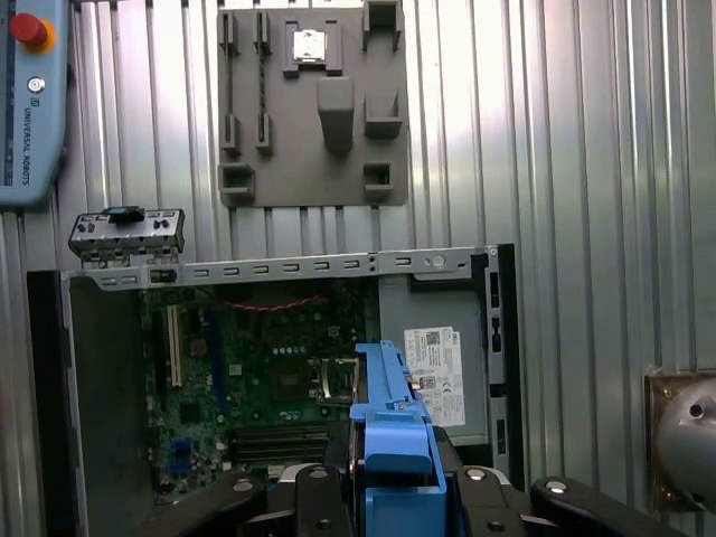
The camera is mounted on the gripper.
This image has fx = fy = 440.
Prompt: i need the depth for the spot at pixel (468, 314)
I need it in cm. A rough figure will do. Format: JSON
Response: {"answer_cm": 34}

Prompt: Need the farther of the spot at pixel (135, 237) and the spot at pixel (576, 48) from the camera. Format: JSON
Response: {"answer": "spot at pixel (576, 48)"}

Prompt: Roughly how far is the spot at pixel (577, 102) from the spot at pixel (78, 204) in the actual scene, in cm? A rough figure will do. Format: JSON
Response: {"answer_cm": 57}

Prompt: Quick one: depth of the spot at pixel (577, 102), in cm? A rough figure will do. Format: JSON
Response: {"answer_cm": 50}

